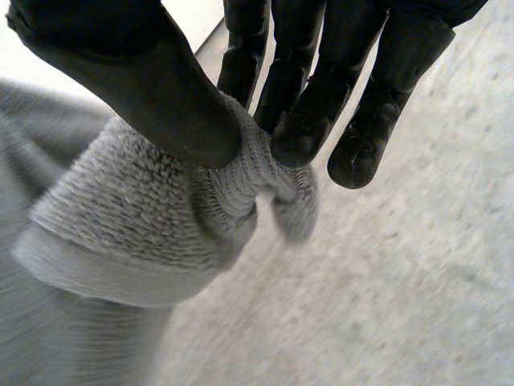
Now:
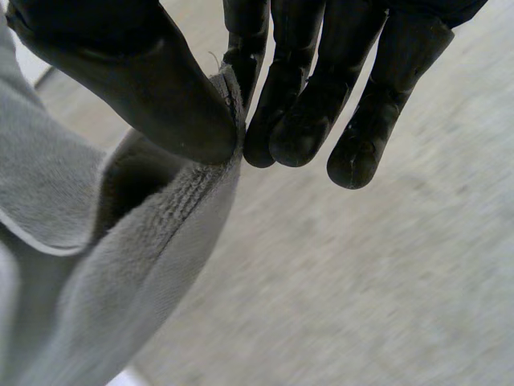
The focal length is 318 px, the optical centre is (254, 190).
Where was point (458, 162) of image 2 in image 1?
[508, 249]
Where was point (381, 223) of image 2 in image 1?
[435, 325]
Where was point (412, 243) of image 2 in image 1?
[477, 348]
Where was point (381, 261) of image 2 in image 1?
[445, 372]
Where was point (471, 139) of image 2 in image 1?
out of view
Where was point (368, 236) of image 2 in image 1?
[423, 342]
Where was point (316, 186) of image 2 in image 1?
[356, 287]
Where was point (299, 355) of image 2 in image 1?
out of view
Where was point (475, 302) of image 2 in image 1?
out of view
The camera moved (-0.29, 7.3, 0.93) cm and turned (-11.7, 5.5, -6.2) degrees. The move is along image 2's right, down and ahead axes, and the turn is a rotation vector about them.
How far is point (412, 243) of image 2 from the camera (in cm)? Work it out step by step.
In image 1: (477, 348)
Lens distortion: small
With the camera's turn undone = (477, 348) rotated by (11.7, -5.5, 6.2) degrees = (407, 286)
Disparity in y = 286 − 243 = 43 px
Pixels from centre = 286 − 190 = 96 px
Depth = (focal length × move down − pixels from centre × move ahead) ÷ disparity = (318 × 7.3 − 96 × 0.93) ÷ 43 = (2321.4 − 89.28) ÷ 43 = 2232.12 ÷ 43 = 51.9 cm
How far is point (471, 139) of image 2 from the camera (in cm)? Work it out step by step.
In image 1: out of view, so can't triangulate
Depth ≈ 53.2 cm
